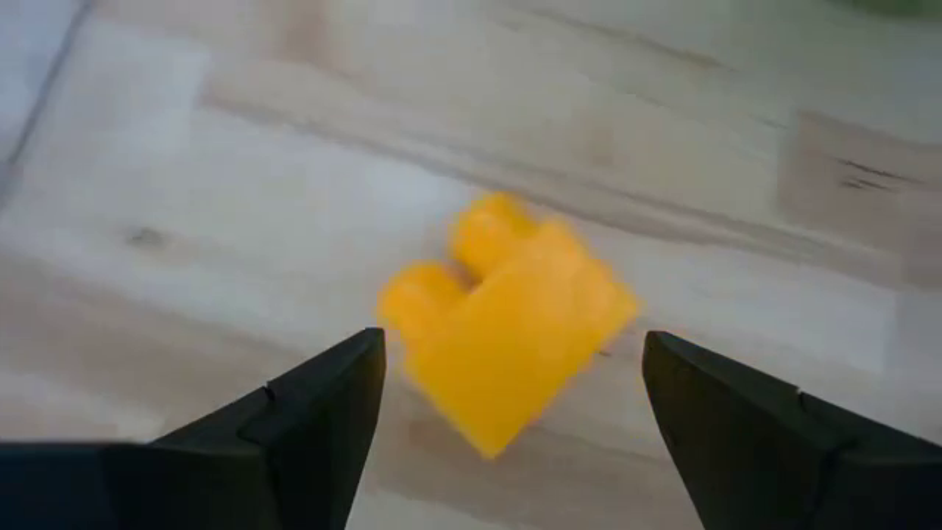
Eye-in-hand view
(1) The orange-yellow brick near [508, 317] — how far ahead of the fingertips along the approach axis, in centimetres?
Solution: 2.0
